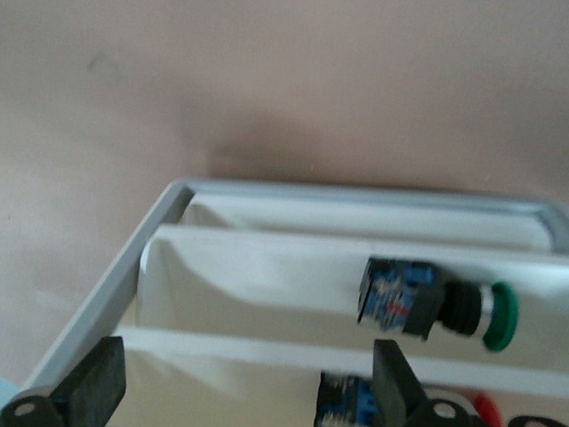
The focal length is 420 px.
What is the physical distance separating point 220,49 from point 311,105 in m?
0.073

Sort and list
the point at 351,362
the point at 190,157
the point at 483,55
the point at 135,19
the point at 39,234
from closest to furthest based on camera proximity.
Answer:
the point at 351,362, the point at 483,55, the point at 135,19, the point at 190,157, the point at 39,234

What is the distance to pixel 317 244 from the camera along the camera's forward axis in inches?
9.69

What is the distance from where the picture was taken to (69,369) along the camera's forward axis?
0.187 metres

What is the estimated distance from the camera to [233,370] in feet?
0.692

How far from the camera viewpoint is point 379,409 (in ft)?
0.472

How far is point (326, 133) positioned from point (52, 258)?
313 millimetres

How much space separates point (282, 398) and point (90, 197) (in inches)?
10.16

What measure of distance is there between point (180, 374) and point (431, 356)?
0.142m

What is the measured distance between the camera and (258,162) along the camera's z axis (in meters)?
0.325

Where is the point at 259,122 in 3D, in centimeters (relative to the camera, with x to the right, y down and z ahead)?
(-1.8, -6.7, 30.7)

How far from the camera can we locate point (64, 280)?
44.0cm

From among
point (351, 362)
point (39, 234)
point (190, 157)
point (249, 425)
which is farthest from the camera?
point (39, 234)

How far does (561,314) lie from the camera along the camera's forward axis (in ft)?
0.775

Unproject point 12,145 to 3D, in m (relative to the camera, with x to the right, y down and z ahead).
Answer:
(-0.238, -0.060, 0.359)

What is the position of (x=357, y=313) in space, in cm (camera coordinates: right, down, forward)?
(4.5, 6.2, 26.5)

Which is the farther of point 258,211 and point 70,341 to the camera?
point 258,211

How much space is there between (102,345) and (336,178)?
21.8 cm

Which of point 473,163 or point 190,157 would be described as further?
point 190,157

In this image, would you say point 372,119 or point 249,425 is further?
point 372,119

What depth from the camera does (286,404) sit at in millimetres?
215

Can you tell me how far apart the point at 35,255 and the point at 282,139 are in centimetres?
29.8

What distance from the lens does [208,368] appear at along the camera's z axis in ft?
0.695
